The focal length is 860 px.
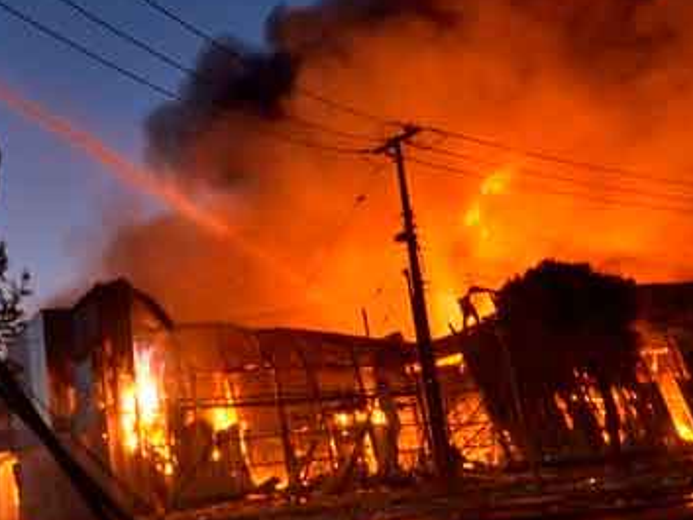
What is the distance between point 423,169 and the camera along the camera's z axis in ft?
170

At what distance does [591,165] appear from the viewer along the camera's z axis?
49.8m

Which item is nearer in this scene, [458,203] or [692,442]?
[692,442]

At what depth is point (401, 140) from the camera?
2821 cm

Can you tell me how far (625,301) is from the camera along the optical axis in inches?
1439

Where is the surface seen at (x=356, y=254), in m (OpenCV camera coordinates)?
(0.40, -0.30, 49.47)

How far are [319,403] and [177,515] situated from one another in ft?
30.3

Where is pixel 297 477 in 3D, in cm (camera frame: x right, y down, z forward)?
(-160, 681, 2663)

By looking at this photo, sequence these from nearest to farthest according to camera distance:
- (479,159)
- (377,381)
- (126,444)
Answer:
(126,444) < (377,381) < (479,159)

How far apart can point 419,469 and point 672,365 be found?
13.1m

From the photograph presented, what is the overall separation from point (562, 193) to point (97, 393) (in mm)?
35108

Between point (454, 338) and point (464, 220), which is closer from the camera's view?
point (454, 338)

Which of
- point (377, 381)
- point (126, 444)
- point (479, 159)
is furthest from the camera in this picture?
point (479, 159)

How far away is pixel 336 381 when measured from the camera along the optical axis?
3163cm

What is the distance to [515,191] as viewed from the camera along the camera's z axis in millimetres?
52360

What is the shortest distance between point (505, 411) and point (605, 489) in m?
17.3

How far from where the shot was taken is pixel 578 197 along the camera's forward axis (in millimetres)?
53685

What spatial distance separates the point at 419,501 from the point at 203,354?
10650 mm

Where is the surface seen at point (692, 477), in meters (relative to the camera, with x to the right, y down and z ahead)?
(6.85, 4.40, 18.16)

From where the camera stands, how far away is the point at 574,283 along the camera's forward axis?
36.4 metres

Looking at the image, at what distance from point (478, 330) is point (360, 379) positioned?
6.96 meters

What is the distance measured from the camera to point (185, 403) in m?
26.0

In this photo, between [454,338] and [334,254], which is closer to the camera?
[454,338]
